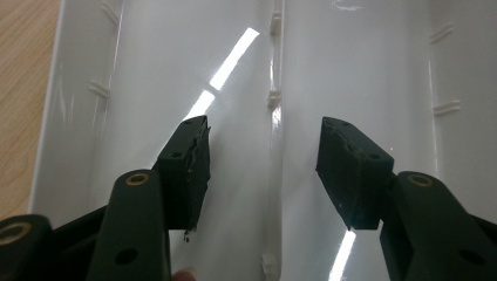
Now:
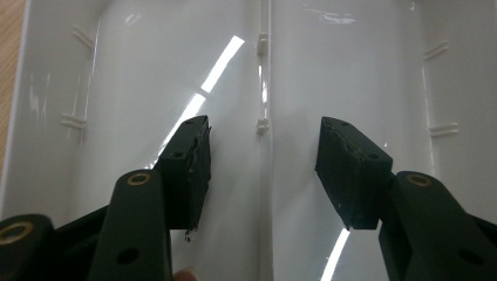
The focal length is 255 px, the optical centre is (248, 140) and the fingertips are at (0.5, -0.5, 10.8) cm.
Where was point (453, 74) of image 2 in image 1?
[457, 55]
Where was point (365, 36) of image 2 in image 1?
[373, 23]
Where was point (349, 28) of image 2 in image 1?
[359, 15]
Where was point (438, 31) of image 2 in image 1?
[444, 13]
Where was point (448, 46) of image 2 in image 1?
[453, 28]
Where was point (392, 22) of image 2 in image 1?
[399, 9]
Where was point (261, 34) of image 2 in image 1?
[275, 13]
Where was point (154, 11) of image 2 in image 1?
out of view
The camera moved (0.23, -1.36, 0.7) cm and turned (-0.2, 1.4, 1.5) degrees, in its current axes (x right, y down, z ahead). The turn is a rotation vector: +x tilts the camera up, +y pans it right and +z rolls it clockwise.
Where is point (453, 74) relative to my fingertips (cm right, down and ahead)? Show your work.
Same point in image 1: (457, 55)
Lens distortion: small
Corrected for the turn = (457, 55) rotated by (0.2, -1.4, -1.5) degrees = (445, 50)
Shift in y = 50 - 74 = -24 px
Pixels from centre = 50 - 140 = -90 px
Depth = (focal length * move down - pixels from centre * move ahead) / shift = (255 * (-1.36) - (-90) * 0.7) / (-24) = (-346.8 - (-63)) / (-24) = -283.8 / (-24) = 11.8 cm
Right of the camera = (x - centre x) * depth / focal length = (453 - 248) * 11.8 / 255 = 9.5 cm
Down from the camera = (y - centre y) * depth / focal length = (74 - 140) * 11.8 / 255 = -3.1 cm
From the fingertips = (right, down, depth) - fingertips = (9.5, -3.1, 11.8) - (0.5, -0.5, 10.8) = (9.0, -2.6, 1.0) cm
Between the fingers? no
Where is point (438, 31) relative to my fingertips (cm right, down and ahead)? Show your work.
Same point in image 1: (444, 13)
Lens distortion: small
Corrected for the turn = (444, 13) rotated by (0.2, -1.4, -1.5) degrees = (431, 9)
Shift in y = 9 - 31 = -22 px
Pixels from centre = 9 - 140 = -131 px
Depth = (focal length * move down - pixels from centre * move ahead) / shift = (255 * (-1.36) - (-131) * 0.7) / (-22) = (-346.8 - (-91.7)) / (-22) = -255.1 / (-22) = 11.6 cm
Right of the camera: about 8.8 cm
Down from the camera: about -5.1 cm
From the fingertips = (right, down, depth) - fingertips = (8.8, -5.1, 11.6) - (0.5, -0.5, 10.8) = (8.3, -4.6, 0.8) cm
Between the fingers? no
